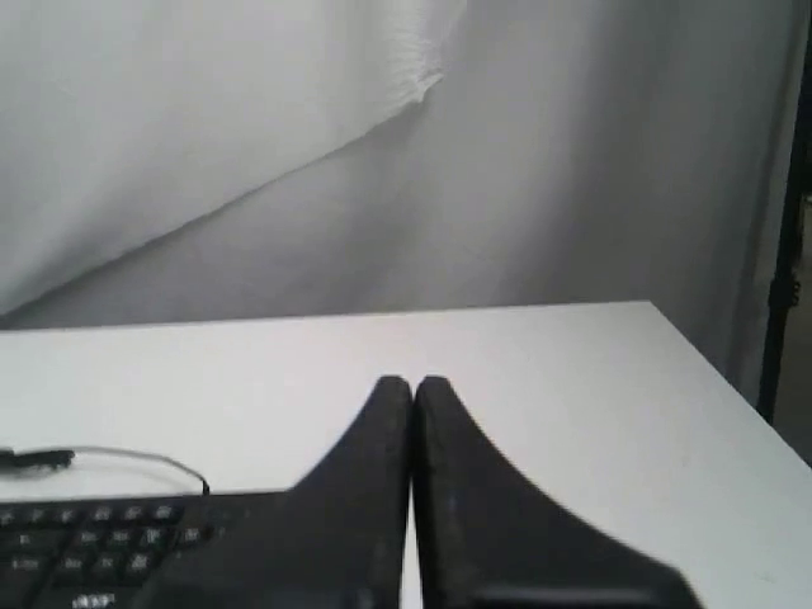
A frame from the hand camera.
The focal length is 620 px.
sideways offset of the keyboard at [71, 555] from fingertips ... Left: 195 mm.
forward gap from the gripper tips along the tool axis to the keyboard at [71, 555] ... 191 mm.
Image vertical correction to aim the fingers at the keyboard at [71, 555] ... Down.
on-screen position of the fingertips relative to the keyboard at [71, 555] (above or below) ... Above.
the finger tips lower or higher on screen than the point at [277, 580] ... Higher.
